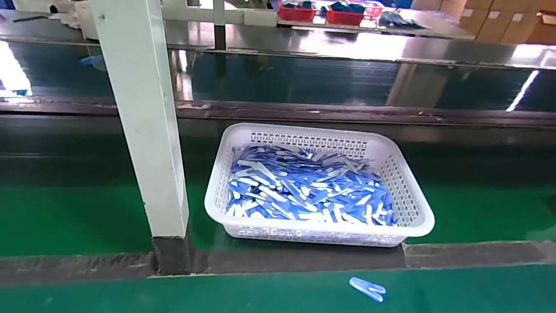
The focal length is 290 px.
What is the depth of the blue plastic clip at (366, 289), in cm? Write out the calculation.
Edge pixels: (349, 280), (385, 294)
True size ≈ 5.9 cm
Size in pixels = sqrt((385 - 349)^2 + (294 - 280)^2) = 39 px
Depth = focal length * true size / size in pixels = 290 * 5.9 / 39 = 43.9 cm
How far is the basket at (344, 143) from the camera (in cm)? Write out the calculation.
Edge pixels: (203, 201), (434, 217)
True size ≈ 43.8 cm
Size in pixels = sqrt((434 - 203)^2 + (217 - 201)^2) = 232 px
Depth = focal length * true size / size in pixels = 290 * 43.8 / 232 = 54.8 cm
